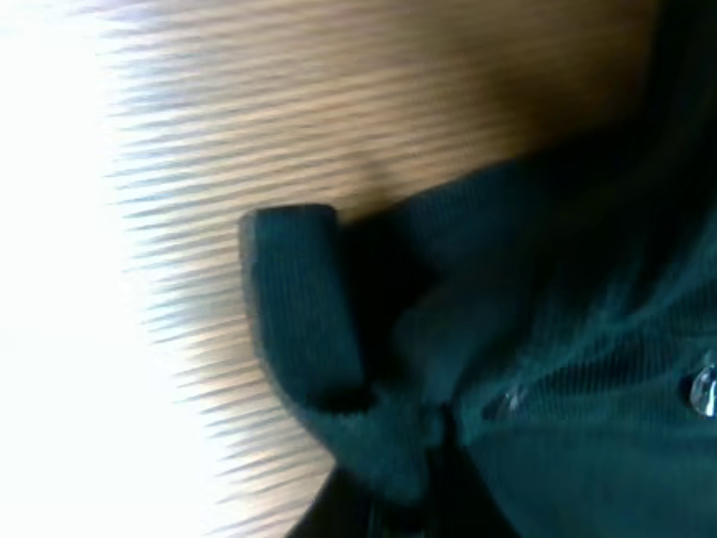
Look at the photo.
In its own frame, the gripper should go toward the dark fabric at (x=673, y=194) by 5 cm right and 4 cm up.
The depth of the dark fabric at (x=673, y=194) is 10 cm.
